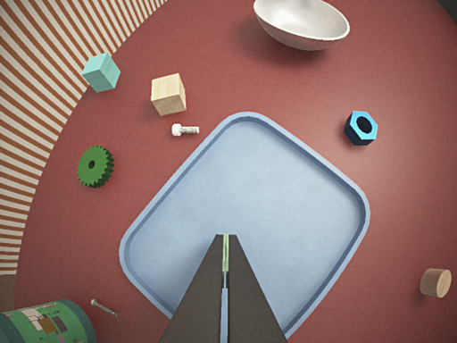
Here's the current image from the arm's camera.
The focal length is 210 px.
Input: Does the ray from the fingers go within 4 cm of the bolt at (180, 130)? (Y/N)
Output: N
Input: From the wrist cam's point of view, where is the gear at (100, 168) relative to the gripper's aim, horizontally and vertically? No need to be exact. Answer in a sentence.
Output: That's 13 cm left and 5 cm up.
Input: Compute the left/right, up/down and forward/back components of the move to the tray at (257, 204), in the hand frame. No need to be exact. Tell me briefly.
Output: 3 cm right, 2 cm up and 3 cm forward, gripper frame.
Input: Identify whether the block at (101, 72) is left or right of the gripper in the image. Tell me briefly.
Output: Hmm, left.
Input: Determine if the end effector, advanced 3.1 cm along its pointing direction, would still be short of the block at (168, 95). (Y/N)
Output: Y
Input: relative position of the bolt at (103, 307) wrt fingertips in gripper coords
No need to be exact. Reply in plain English.
Output: 12 cm left, 8 cm down and 3 cm back in the gripper frame.
